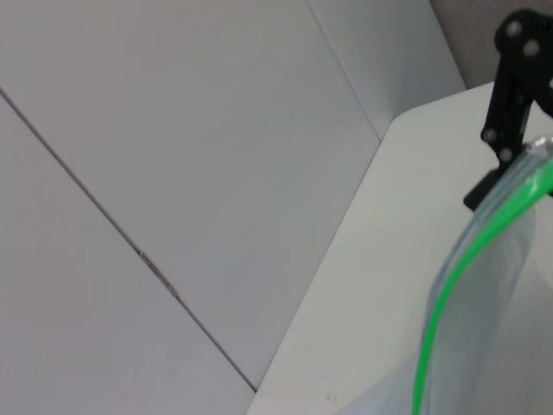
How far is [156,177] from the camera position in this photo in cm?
41.6

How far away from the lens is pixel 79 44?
1.251 ft

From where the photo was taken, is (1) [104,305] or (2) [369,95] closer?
(1) [104,305]

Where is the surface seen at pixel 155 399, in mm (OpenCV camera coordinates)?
(-83, 138, 386)

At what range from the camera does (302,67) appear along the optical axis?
58.9 cm

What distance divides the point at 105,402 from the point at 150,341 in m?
0.052

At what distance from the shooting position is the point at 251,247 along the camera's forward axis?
48.6 cm

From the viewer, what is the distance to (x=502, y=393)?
0.339m

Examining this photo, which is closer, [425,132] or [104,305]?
[104,305]

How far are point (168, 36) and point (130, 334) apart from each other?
0.802 ft

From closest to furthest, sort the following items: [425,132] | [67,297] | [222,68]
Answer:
[67,297] < [222,68] < [425,132]

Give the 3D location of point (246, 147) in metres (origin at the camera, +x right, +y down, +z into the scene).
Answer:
(-0.023, -0.059, 0.500)

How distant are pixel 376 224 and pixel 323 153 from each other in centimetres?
10.1

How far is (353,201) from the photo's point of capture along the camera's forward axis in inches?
24.64

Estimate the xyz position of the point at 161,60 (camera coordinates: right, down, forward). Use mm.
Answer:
(-90, -124, 436)

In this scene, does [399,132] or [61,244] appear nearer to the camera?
[61,244]

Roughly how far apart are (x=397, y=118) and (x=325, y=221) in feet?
0.791

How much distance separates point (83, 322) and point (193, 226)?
12.0 cm

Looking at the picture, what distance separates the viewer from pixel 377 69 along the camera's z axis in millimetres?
707

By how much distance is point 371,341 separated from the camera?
432mm

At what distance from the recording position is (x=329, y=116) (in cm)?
61.6

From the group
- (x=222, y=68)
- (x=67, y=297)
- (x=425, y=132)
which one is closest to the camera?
(x=67, y=297)

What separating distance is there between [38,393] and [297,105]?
37.7 cm
